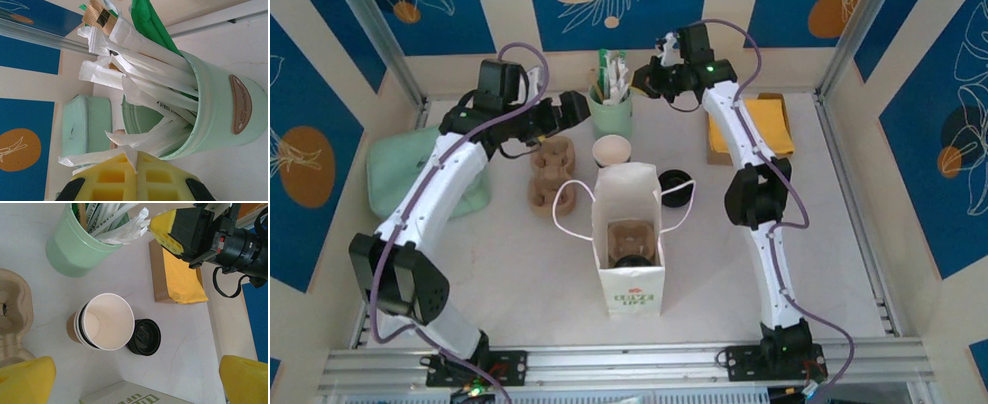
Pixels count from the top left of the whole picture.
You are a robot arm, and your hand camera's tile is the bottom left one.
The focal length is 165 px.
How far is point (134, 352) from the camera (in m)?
0.403
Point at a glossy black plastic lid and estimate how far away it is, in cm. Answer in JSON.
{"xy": [143, 337], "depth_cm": 41.6}
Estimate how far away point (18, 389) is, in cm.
6.7
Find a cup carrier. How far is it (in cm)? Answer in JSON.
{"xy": [12, 308], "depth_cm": 23.6}
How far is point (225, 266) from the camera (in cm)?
25.0
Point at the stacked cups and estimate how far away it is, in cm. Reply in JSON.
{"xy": [105, 322], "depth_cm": 33.4}
